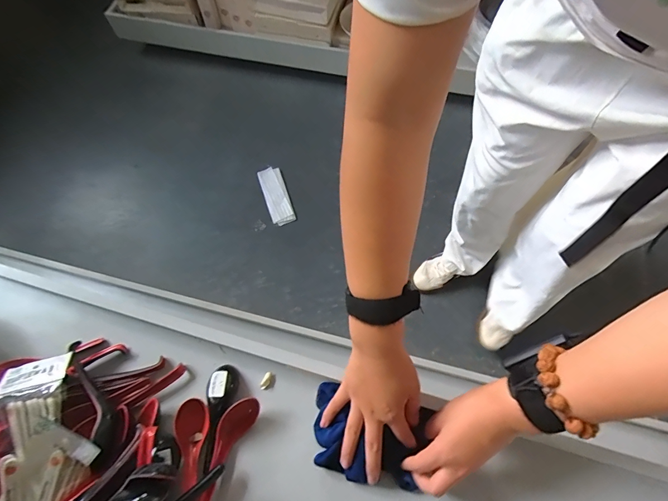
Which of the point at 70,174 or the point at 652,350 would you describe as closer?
the point at 652,350

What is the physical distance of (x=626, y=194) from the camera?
0.471m

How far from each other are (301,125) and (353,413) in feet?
3.964

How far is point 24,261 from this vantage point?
38.92 inches

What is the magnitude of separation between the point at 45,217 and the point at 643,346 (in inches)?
61.70

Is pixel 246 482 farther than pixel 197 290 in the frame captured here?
No

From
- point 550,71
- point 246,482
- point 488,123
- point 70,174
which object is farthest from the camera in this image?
point 70,174

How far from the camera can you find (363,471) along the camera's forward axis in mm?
419

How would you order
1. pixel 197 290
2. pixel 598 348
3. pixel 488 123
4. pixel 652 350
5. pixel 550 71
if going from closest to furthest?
pixel 652 350 → pixel 598 348 → pixel 550 71 → pixel 488 123 → pixel 197 290

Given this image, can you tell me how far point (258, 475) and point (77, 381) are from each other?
264 millimetres

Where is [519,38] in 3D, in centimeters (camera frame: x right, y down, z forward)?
(24.6, -28.0, 46.3)

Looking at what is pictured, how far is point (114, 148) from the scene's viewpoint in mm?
1219

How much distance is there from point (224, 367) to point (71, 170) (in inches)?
44.73

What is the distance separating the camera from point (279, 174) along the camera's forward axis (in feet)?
4.226

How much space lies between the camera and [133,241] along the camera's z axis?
118.8cm

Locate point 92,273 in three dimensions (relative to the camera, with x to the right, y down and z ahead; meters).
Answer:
(-0.688, 0.066, 0.993)

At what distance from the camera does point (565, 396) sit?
11.73 inches

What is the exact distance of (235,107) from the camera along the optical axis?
4.402ft

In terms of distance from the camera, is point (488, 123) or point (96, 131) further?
point (96, 131)

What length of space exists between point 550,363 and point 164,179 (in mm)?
1272

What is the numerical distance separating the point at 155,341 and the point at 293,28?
1125 mm

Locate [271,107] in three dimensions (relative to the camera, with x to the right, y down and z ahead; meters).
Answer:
(-0.244, -0.557, 1.358)

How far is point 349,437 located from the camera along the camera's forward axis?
0.408m
